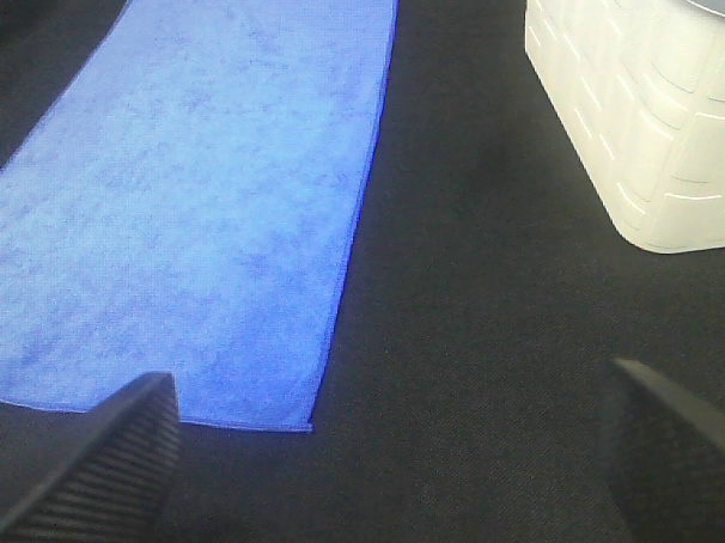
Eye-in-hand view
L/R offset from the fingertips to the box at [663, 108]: Right: 6.2 inches
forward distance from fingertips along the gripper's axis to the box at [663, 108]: 9.2 inches
